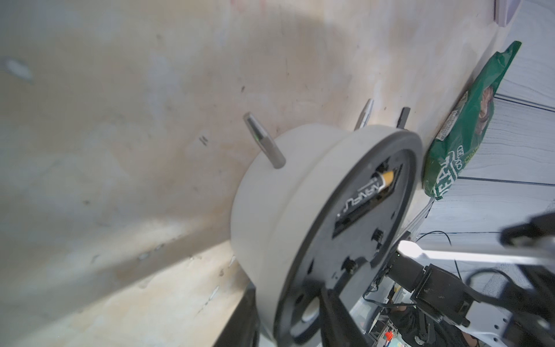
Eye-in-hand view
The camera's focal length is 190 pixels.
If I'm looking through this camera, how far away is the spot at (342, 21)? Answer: The camera is 9.9 centimetres from the spot at (342, 21).
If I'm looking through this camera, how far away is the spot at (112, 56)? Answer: The camera is 5.2 centimetres from the spot at (112, 56).
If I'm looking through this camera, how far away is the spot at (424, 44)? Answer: The camera is 16.6 centimetres from the spot at (424, 44).
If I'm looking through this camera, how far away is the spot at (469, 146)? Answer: The camera is 33.4 centimetres from the spot at (469, 146).
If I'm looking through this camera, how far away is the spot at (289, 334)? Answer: The camera is 8.0 centimetres from the spot at (289, 334).
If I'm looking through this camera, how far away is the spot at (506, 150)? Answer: The camera is 47.7 centimetres from the spot at (506, 150).
